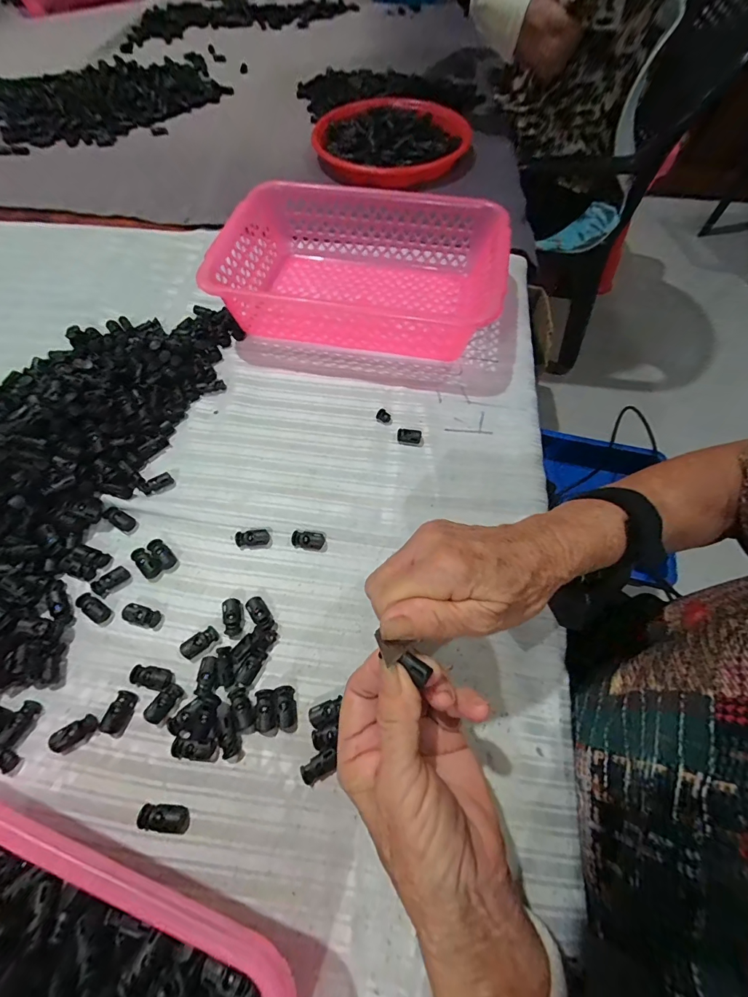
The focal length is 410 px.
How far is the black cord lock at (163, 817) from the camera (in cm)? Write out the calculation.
Edge pixels: (137, 817), (190, 821)
Physical span ≈ 3.4 cm
Apparent span = √((190 - 137)² + (821 - 817)²) = 53 px
Distance from the camera = focal length · physical span / apparent span = 410 · 3.4 / 53 = 26.3 cm
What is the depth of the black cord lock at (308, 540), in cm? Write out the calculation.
Edge pixels: (290, 538), (325, 543)
Physical span ≈ 3.0 cm
Apparent span = √((325 - 290)² + (543 - 538)²) = 35 px
Distance from the camera = focal length · physical span / apparent span = 410 · 3.0 / 35 = 35.1 cm
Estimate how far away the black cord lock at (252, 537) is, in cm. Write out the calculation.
Edge pixels: (234, 540), (270, 536)
Physical span ≈ 3.1 cm
Apparent span = √((270 - 234)² + (540 - 536)²) = 36 px
Distance from the camera = focal length · physical span / apparent span = 410 · 3.1 / 36 = 35.3 cm
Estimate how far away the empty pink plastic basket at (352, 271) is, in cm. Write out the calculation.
Edge pixels: (204, 255), (508, 285)
Physical span ≈ 33.7 cm
Apparent span = √((508 - 204)² + (285 - 255)²) = 305 px
Distance from the camera = focal length · physical span / apparent span = 410 · 33.7 / 305 = 45.3 cm
